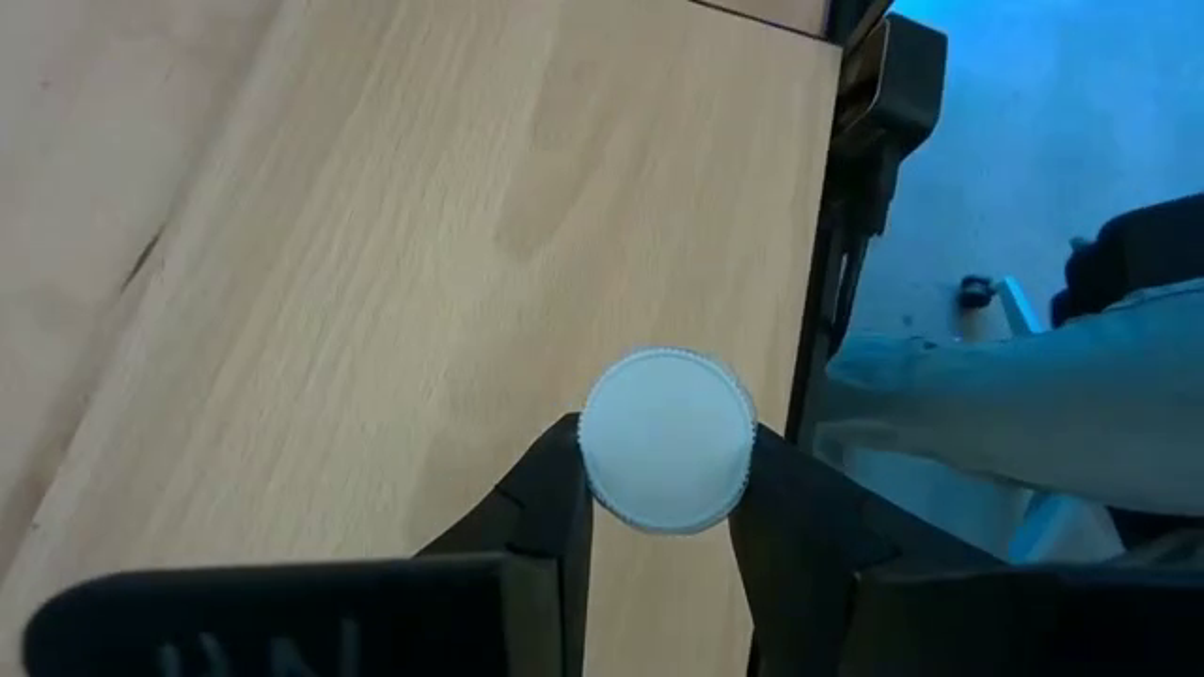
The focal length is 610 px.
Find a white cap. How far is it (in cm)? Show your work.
Pixel: (666, 429)
Edges: (647, 528), (683, 349)
Size in pixels = sqrt((683 - 647)^2 + (528 - 349)^2) = 183 px
True size ≈ 2.8 cm
Distance = focal length * true size / size in pixels = 610 * 2.8 / 183 = 9.3 cm
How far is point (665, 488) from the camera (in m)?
0.091
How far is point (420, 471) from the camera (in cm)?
17.7
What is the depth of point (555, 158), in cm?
20.7
